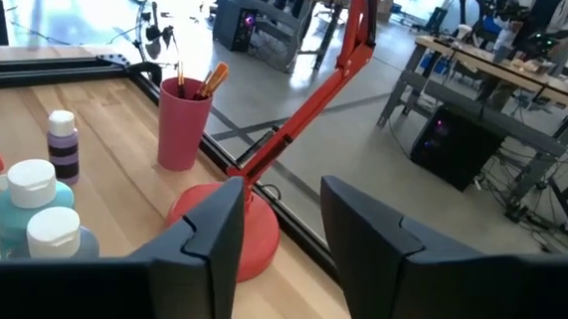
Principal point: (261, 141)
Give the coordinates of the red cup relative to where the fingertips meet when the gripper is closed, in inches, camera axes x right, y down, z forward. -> -4.5, -2.0, 13.3
